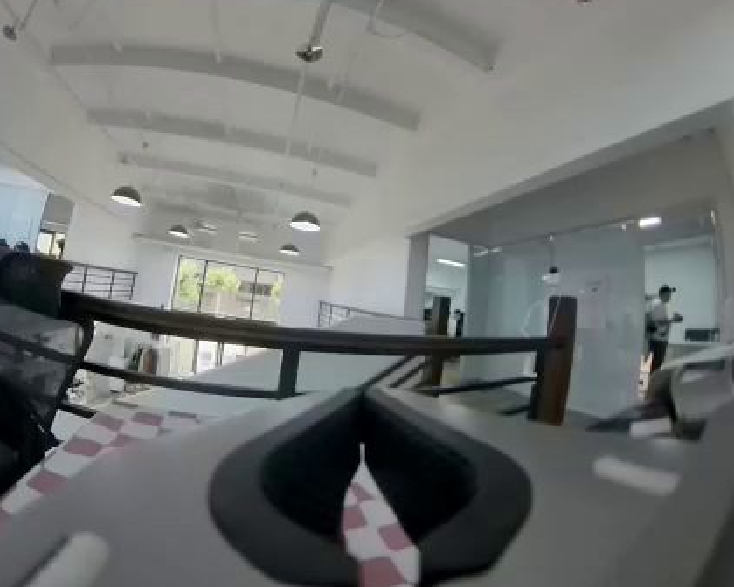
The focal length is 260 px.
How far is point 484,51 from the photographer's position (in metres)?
1.880

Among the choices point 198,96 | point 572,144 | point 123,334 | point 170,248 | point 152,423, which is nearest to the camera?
point 152,423

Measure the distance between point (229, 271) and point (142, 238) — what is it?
218.5 centimetres

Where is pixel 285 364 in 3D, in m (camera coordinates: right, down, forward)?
(-0.270, 0.243, 0.861)

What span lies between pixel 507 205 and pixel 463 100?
126.4 cm

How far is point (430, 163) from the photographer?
3.004 metres

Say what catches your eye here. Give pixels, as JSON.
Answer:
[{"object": "checked table", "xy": [119, 430]}]

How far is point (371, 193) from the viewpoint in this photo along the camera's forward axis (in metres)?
4.711

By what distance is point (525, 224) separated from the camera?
3165mm

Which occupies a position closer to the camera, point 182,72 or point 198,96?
point 182,72

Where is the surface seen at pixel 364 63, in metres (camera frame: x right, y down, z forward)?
(0.001, -2.547, 2.290)

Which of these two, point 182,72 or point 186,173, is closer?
point 182,72

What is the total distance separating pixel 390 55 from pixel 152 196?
581.5cm

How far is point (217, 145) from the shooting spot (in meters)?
3.664

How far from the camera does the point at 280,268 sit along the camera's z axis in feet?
18.388

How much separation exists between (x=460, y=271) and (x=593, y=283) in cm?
221.3

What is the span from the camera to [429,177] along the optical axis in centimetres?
303.5

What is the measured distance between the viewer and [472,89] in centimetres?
222.6
